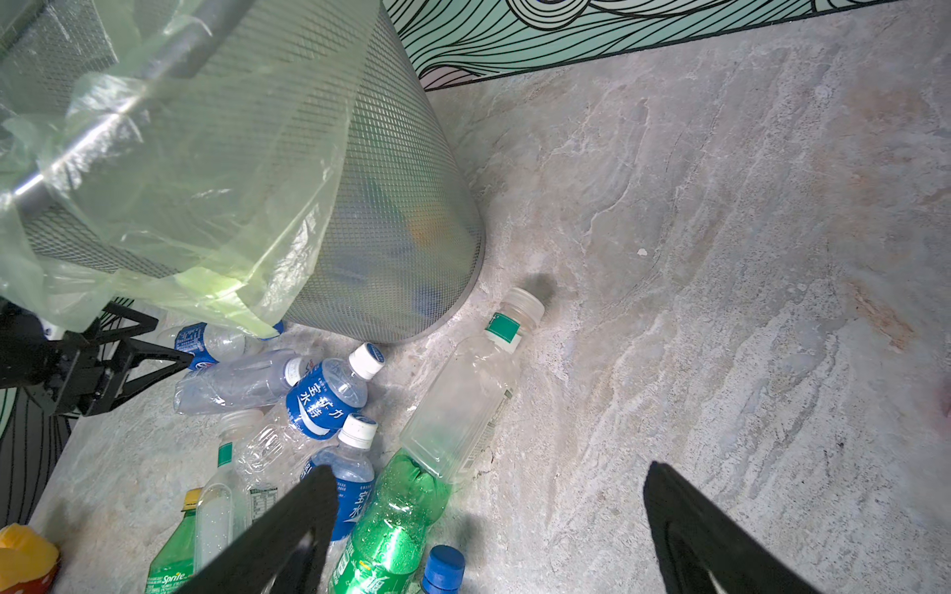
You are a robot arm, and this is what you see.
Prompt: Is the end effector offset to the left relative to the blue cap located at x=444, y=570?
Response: no

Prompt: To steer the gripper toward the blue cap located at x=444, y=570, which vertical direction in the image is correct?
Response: down

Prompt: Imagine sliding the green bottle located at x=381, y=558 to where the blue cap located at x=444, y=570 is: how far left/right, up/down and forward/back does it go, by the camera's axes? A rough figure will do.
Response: 5 centimeters to the right / 1 centimeter down / 0 centimeters back

